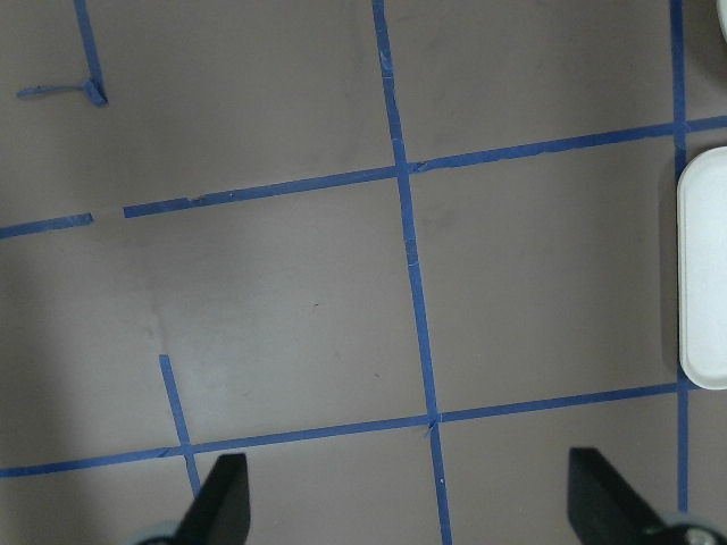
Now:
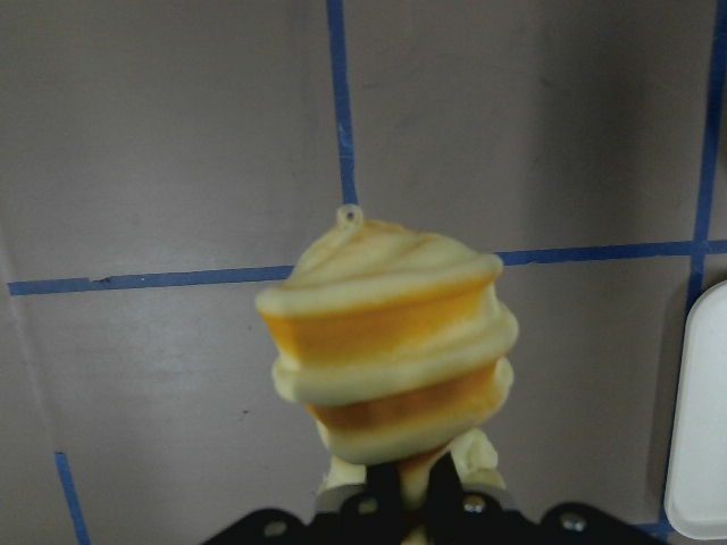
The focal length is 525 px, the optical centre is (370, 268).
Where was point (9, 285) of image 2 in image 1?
[124, 209]
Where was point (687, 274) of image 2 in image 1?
[673, 151]
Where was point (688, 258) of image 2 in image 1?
[672, 137]
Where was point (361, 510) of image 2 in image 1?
on the gripper
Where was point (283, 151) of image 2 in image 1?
[337, 77]
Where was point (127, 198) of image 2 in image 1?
[216, 127]
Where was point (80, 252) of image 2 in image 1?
[179, 176]
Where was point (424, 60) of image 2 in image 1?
out of view
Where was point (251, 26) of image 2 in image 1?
out of view
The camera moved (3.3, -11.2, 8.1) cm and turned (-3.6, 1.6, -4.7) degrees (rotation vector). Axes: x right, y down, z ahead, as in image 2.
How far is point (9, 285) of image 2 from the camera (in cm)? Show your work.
Match in image 1: (124, 209)
Lens distortion: small
Corrected for the turn = (124, 209) rotated by (3.6, -1.6, 4.7) degrees = (110, 153)
Disparity in y = 153 - 285 = -132 px
Pixels from centre = 153 - 268 = -115 px
Depth = (focal length * move down - pixels from centre * move ahead) / disparity = (525 * (-11.2) - (-115) * 8.1) / (-132) = (-5880 - (-931.5)) / (-132) = -4948.5 / (-132) = 37.5 cm
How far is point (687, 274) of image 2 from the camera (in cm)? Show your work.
Match in image 1: (673, 151)
Lens distortion: small
Corrected for the turn = (673, 151) rotated by (3.6, -1.6, 4.7) degrees = (668, 143)
Disparity in y = 143 - 274 = -131 px
Pixels from centre = 143 - 268 = -125 px
Depth = (focal length * move down - pixels from centre * move ahead) / disparity = (525 * (-11.2) - (-125) * 8.1) / (-131) = (-5880 - (-1012.5)) / (-131) = -4867.5 / (-131) = 37.2 cm
